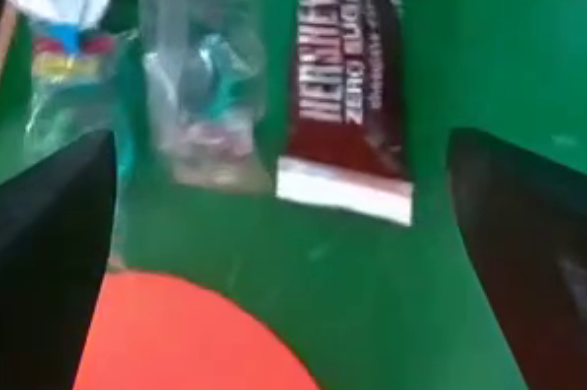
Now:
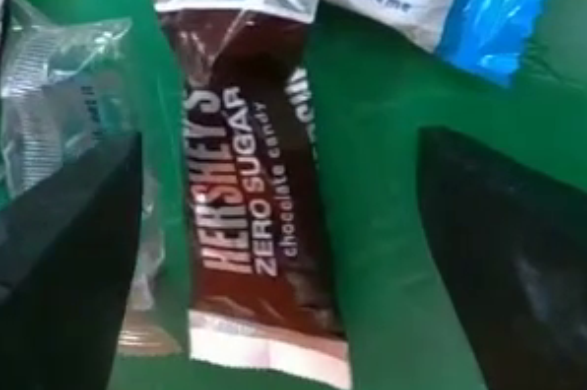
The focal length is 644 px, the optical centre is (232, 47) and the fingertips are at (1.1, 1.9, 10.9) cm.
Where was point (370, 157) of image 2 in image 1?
[448, 37]
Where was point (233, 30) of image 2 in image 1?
out of view
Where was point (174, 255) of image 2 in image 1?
[275, 106]
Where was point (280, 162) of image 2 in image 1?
[376, 31]
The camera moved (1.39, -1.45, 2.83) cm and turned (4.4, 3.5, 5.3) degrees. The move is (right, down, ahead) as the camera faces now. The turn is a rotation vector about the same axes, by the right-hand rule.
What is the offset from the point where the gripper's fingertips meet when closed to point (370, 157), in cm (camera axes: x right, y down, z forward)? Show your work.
In image 1: (448, 37)
Lens distortion: small
Without the rotation = (448, 37) rotated by (-4.4, -3.5, -5.3) degrees = (406, 68)
Disparity in y = 68 - 157 = -89 px
Pixels from centre = 68 - 47 = 21 px
Depth = (focal length * move down - pixels from centre * move ahead) / disparity = (644 * (-1.45) - 21 * 2.83) / (-89) = (-933.8 - 59.43) / (-89) = -993.23 / (-89) = 11.2 cm
Right of the camera = (x - centre x) * depth / focal length = (370 - 232) * 11.2 / 644 = 2.4 cm
Down from the camera = (y - centre y) * depth / focal length = (157 - 47) * 11.2 / 644 = 1.9 cm
From the fingertips = (right, down, depth) - fingertips = (2.4, 1.9, 11.2) - (1.1, 1.9, 10.9) = (1.3, 0.0, 0.3) cm
Between the fingers? yes
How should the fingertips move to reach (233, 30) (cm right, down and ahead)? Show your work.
In image 1: out of view, so can't triangulate
Depth: about 10.4 cm
Right of the camera = (x - centre x) * depth / focal length = (233 - 232) * 10.4 / 644 = 0.0 cm
Down from the camera = (y - centre y) * depth / focal length = (30 - 47) * 10.4 / 644 = -0.3 cm
From the fingertips = (right, down, depth) - fingertips = (0.0, -0.3, 10.4) - (1.1, 1.9, 10.9) = (-1.1, -2.2, -0.5) cm
Between the fingers? no
